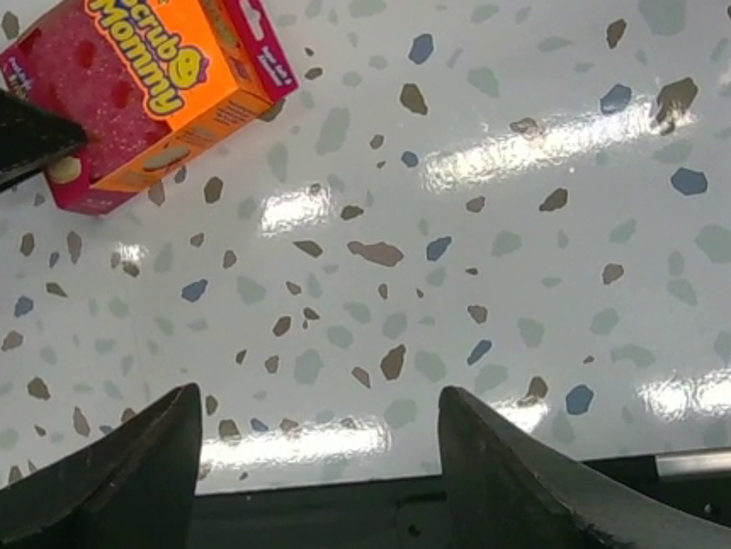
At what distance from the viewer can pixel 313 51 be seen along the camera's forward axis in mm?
377

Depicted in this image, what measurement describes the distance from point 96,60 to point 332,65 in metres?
0.132

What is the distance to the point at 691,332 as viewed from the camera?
0.320 m

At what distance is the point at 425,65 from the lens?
1.175 ft

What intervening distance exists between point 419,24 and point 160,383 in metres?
0.255

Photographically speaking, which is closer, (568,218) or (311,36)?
(568,218)

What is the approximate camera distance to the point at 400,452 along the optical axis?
1.185 feet

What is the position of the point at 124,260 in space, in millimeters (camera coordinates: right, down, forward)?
(-151, -9, 414)

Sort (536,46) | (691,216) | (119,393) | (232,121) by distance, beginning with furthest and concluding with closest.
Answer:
(119,393) → (232,121) → (536,46) → (691,216)

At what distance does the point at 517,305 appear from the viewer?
0.344 metres

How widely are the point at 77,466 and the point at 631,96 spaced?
0.311 meters

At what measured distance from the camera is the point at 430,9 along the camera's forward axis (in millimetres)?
357

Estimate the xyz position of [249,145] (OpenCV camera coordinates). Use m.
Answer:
(-0.067, -0.074, 0.388)

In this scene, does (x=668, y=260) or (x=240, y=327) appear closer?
(x=668, y=260)

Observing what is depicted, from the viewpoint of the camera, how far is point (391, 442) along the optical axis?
363mm

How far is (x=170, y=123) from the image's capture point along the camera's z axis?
1.171 feet

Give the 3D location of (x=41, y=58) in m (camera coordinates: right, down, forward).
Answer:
(-0.187, -0.124, 0.382)

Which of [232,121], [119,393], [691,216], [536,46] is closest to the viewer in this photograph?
[691,216]

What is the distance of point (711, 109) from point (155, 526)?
1.019 ft

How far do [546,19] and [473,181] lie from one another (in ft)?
0.276

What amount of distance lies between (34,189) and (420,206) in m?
0.260

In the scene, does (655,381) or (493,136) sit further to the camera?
(493,136)

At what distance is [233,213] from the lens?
1.284 ft
